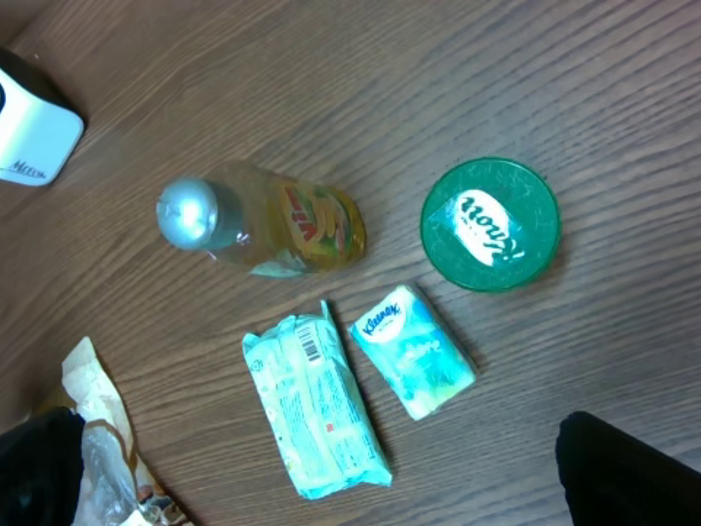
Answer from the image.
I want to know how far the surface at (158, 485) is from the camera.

16.3 inches

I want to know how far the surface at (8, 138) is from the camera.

15.7 inches

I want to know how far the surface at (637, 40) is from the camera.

10.9 inches

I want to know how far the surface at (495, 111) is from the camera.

12.0 inches

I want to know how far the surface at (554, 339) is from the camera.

11.6 inches

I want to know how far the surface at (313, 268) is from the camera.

11.1 inches

